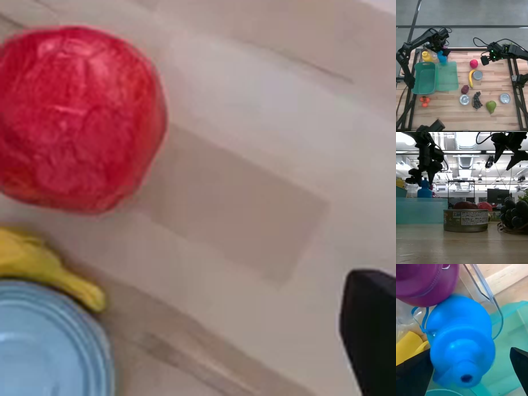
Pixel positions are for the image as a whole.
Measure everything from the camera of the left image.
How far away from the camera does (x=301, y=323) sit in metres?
0.33

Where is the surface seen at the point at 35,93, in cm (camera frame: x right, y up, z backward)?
(-6.1, 3.9, -27.3)

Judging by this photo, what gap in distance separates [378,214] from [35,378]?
161 millimetres

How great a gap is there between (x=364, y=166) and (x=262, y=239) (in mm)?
54

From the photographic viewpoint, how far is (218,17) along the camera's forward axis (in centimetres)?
35.6

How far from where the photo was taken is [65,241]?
33.9cm

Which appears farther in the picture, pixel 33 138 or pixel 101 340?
pixel 101 340

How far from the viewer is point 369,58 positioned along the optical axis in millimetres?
351

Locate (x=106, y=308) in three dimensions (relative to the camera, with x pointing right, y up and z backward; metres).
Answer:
(-0.042, -0.049, -0.334)

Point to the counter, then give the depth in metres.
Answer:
(385, 174), 0.343 metres

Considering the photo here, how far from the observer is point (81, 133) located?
0.27 meters

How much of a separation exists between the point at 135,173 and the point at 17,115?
2.07 inches

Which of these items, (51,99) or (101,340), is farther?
(101,340)

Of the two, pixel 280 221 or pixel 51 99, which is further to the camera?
pixel 280 221

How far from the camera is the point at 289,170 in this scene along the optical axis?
1.129 feet

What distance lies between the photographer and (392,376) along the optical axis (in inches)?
4.06

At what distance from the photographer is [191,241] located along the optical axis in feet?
1.11
